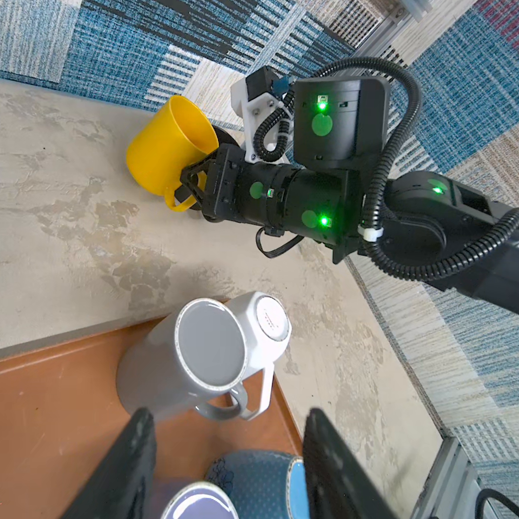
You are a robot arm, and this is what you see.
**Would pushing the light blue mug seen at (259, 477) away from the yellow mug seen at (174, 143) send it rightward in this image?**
yes

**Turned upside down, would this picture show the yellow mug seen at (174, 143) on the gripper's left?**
no

